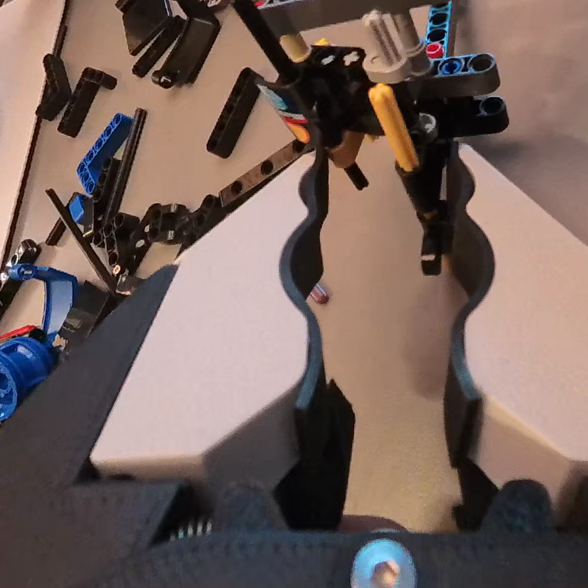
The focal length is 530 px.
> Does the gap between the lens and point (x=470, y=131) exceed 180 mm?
no
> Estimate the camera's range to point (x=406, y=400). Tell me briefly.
About 162 mm.
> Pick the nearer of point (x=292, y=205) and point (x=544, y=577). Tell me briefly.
Point (x=544, y=577) is the nearer one.
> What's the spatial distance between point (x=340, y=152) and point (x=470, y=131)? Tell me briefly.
Looks like 35 mm.
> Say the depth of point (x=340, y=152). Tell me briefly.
136 mm, roughly.
